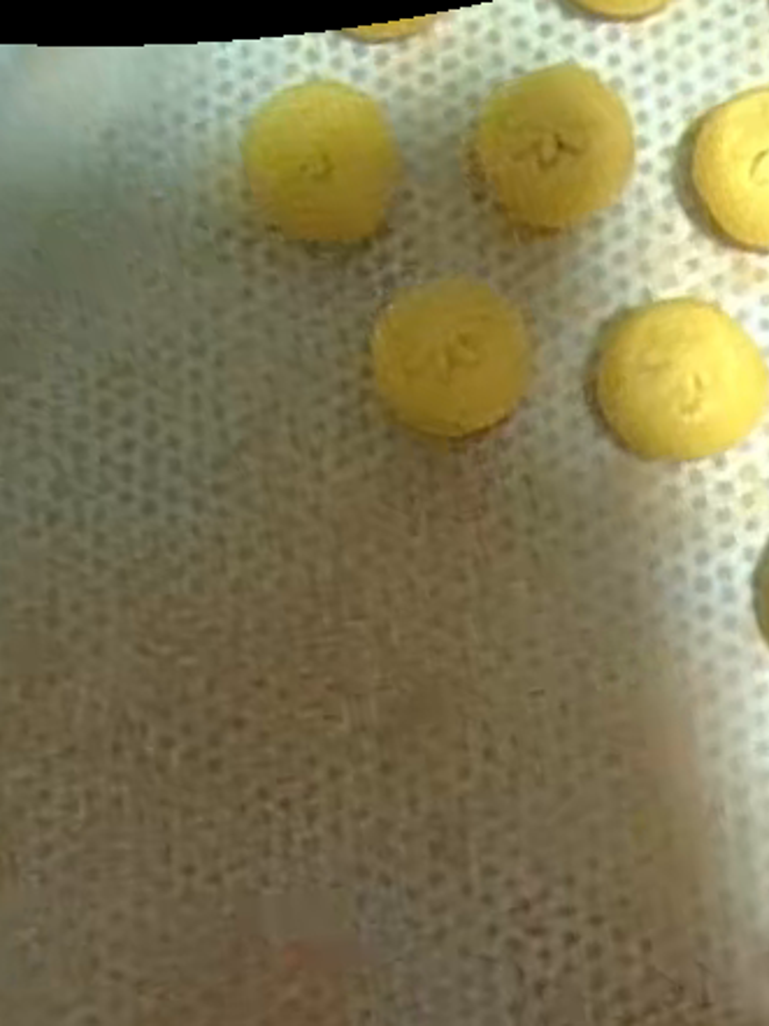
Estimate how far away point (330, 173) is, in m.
0.258
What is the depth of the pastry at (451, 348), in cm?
25.9
